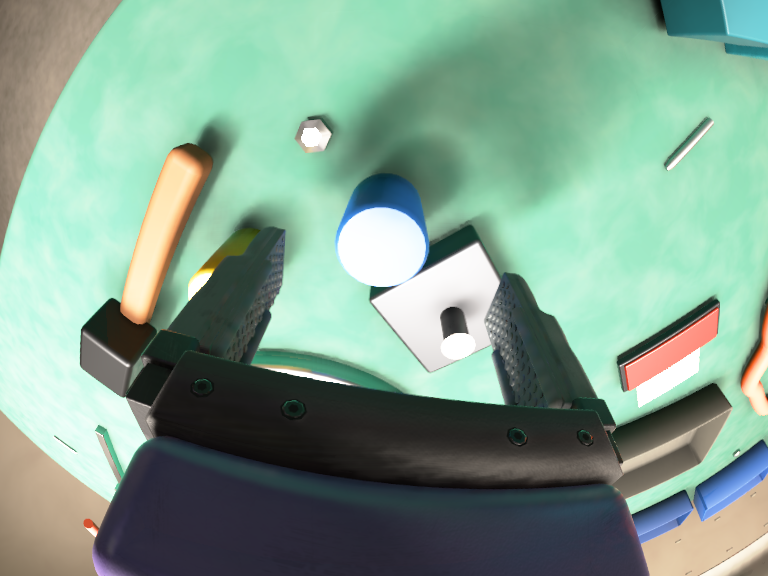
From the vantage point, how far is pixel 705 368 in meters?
0.297

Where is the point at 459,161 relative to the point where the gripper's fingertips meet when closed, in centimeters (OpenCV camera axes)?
(4.2, -7.2, 4.8)

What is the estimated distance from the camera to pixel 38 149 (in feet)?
0.613

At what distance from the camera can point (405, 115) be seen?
188mm

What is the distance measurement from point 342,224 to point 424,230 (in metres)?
0.039

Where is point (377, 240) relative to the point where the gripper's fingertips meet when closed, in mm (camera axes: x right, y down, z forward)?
(-6, -18, 13)

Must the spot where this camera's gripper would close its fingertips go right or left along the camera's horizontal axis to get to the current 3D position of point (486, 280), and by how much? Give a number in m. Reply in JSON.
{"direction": "right", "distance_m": 0.060}

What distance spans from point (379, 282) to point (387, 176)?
0.066 metres

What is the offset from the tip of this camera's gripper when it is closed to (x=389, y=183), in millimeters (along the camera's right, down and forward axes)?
(0, -52, 33)

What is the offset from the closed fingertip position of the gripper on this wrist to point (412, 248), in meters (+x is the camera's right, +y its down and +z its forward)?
(0.010, -0.014, 0.014)

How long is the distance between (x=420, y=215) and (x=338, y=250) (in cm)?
4.4

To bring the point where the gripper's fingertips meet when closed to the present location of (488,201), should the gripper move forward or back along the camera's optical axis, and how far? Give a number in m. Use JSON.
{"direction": "forward", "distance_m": 0.060}

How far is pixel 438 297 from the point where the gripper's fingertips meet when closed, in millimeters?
74

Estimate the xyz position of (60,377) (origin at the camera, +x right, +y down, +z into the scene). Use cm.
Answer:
(-46.9, 13.0, 34.9)

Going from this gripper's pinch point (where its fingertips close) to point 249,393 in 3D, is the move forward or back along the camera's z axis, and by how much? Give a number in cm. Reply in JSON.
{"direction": "back", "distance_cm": 9.4}

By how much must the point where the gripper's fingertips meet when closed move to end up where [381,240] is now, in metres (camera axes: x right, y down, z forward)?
(-0.005, -0.018, 0.013)

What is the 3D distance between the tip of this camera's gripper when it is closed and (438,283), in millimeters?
68

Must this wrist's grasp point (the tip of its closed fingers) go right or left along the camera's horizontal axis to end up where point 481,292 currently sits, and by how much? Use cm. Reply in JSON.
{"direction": "right", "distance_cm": 5.8}

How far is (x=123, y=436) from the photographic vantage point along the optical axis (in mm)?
408

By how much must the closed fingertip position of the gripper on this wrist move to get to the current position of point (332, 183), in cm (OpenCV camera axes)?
(-3.5, -6.0, 5.8)
